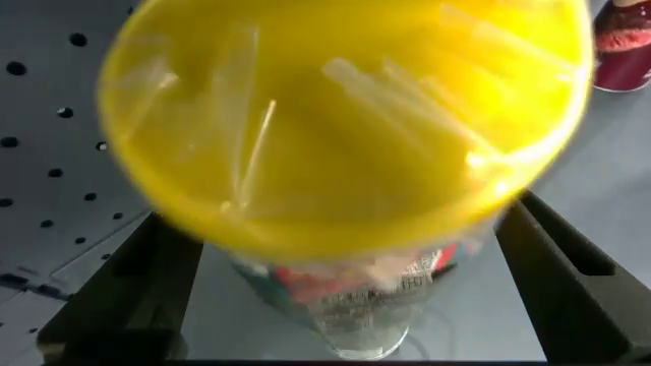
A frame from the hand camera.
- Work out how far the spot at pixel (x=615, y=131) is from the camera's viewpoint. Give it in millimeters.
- 272 mm.
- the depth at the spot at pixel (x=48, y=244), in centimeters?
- 20.2 cm.
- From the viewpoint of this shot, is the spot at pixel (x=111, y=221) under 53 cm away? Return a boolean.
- True
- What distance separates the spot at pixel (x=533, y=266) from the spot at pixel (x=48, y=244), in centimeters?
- 25.1 cm.
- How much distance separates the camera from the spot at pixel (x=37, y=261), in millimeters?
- 205 mm.
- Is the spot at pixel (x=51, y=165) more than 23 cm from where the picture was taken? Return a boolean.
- False
